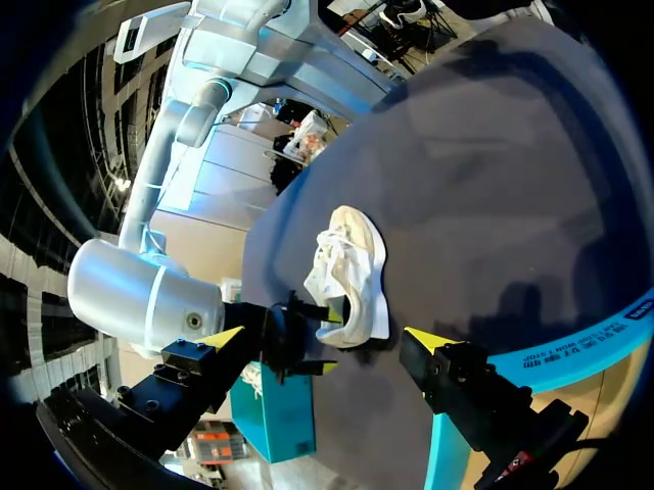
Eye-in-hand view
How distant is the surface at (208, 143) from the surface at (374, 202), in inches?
That's roughly 78.5 inches.

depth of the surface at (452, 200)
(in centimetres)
I'd estimate 30.4 centimetres.

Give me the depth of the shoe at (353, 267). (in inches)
Depth: 13.9 inches.

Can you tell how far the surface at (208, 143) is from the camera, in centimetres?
Approximately 169.9 centimetres.

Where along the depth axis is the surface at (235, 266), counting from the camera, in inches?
Around 89.5 inches.

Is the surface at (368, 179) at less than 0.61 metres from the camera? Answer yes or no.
yes

